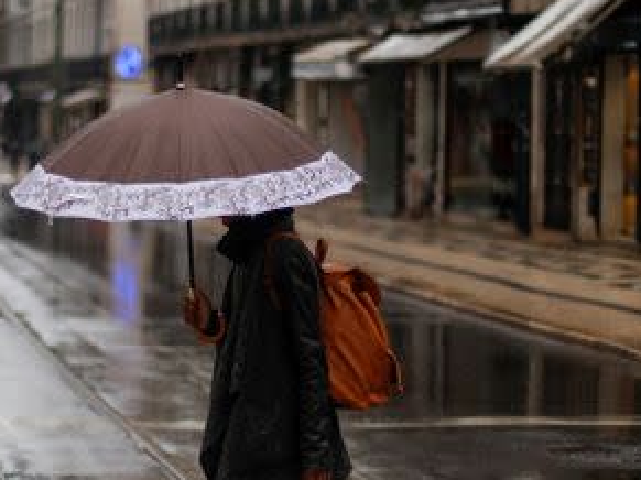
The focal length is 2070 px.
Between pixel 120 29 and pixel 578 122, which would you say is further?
pixel 120 29

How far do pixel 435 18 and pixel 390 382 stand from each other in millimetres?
30634

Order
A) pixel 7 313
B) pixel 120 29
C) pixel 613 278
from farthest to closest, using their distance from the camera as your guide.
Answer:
1. pixel 120 29
2. pixel 613 278
3. pixel 7 313

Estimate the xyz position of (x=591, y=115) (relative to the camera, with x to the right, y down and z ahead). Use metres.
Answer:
(4.08, -1.88, 31.18)

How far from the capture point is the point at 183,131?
609 centimetres

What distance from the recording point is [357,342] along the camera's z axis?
6104mm

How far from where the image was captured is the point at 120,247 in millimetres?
30754

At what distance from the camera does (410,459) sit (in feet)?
36.7

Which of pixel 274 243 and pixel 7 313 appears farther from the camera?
pixel 7 313

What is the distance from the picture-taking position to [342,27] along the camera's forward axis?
43.2m

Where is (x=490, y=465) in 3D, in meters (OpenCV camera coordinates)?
(0.90, 1.19, 11.00)

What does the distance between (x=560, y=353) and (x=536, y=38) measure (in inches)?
506

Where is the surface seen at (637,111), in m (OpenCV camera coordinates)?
(4.49, -1.82, 29.26)

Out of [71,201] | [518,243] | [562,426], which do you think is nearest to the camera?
[71,201]

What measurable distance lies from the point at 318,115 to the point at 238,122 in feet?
136

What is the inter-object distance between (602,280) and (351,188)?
1753 centimetres

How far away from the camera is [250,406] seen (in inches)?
240

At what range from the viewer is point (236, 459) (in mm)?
6119

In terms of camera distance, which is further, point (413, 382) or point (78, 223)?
point (78, 223)

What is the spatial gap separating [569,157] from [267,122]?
26.0 metres

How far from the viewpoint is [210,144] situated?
603 centimetres

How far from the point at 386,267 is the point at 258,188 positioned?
20096 millimetres

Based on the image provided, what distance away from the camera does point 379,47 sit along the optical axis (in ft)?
126
